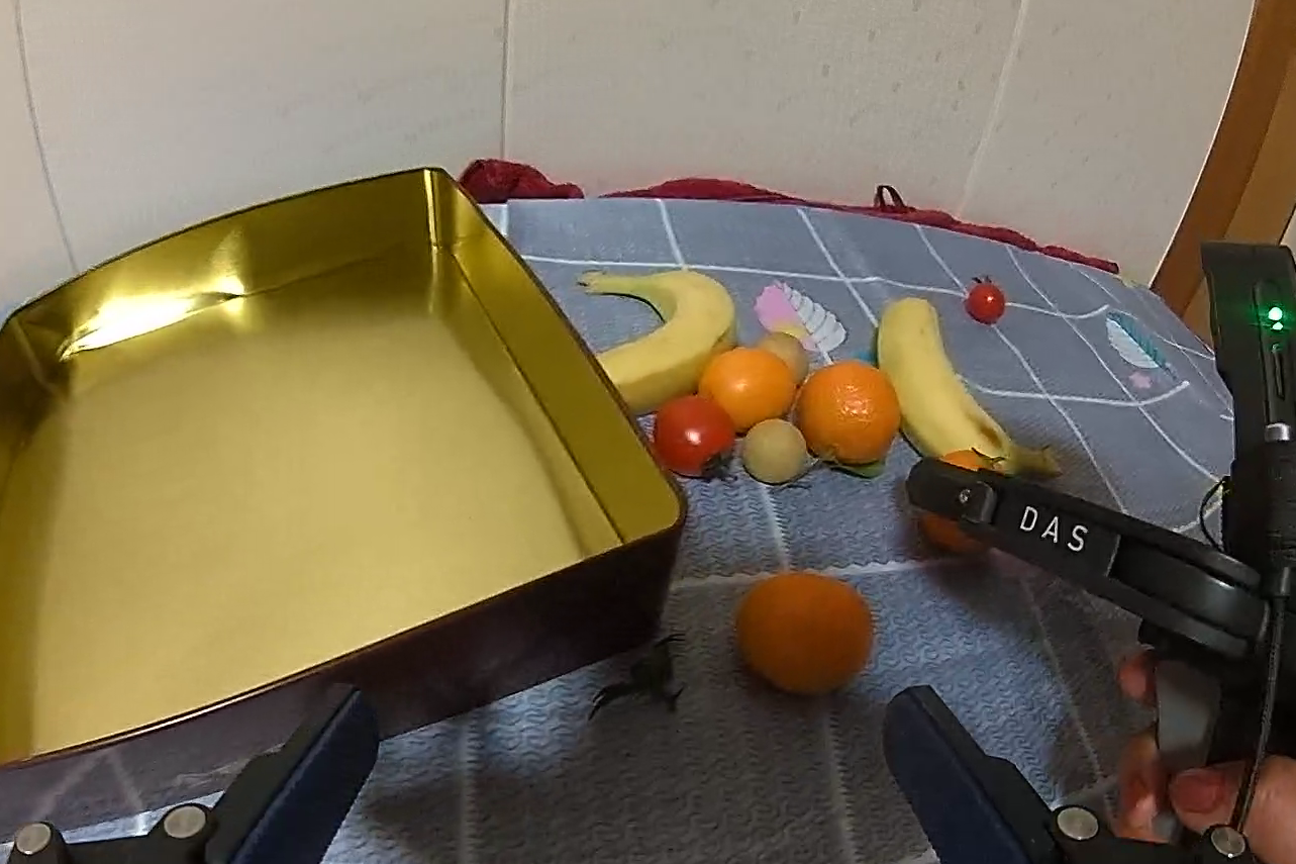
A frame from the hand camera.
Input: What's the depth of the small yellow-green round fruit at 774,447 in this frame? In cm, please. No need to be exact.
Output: The depth is 22 cm.
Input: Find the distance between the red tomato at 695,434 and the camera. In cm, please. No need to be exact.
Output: About 22 cm from the camera.
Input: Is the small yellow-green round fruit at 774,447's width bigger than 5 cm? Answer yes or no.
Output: No
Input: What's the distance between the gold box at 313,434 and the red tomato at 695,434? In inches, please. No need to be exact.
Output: Close to 6 in.
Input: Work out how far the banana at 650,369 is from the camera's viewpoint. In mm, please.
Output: Approximately 238 mm.
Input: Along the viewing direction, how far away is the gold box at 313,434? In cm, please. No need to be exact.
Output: Close to 23 cm.
